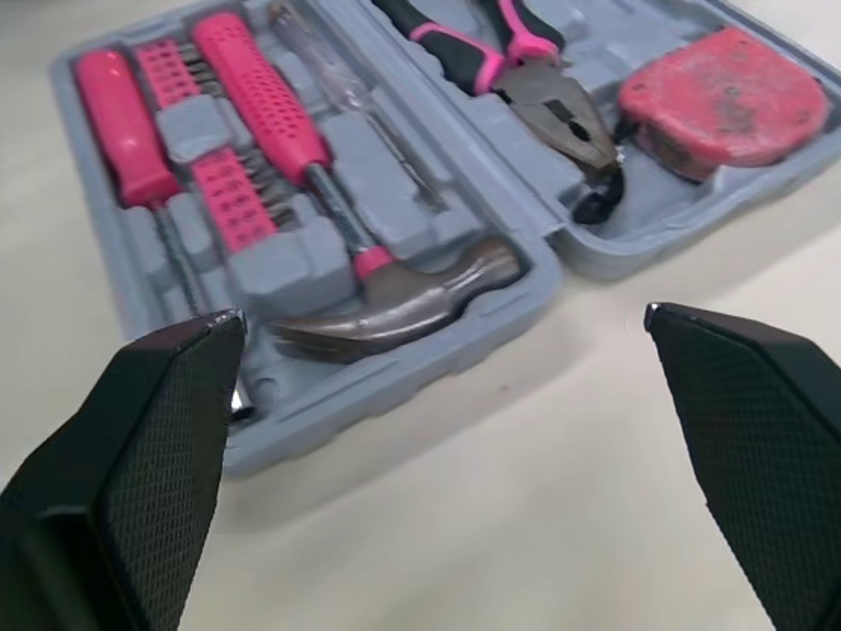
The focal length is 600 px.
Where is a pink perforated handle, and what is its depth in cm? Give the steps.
Pixel: (269, 108)
Opposite edges: (238, 110), (284, 82)
Size in the image = sqrt((284 - 238)^2 + (110 - 82)^2) = 54 px
Actual size: about 2.2 cm
Distance = focal length * actual size / size in the image = 600 * 2.2 / 54 = 24.4 cm
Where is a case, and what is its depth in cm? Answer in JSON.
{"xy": [625, 3], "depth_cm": 25.9}
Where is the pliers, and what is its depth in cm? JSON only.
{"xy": [548, 100], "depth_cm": 22.5}
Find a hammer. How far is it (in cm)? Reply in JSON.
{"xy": [410, 304], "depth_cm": 18.1}
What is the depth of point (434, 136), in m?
0.214
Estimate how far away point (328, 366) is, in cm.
17.7
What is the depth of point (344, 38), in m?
0.252
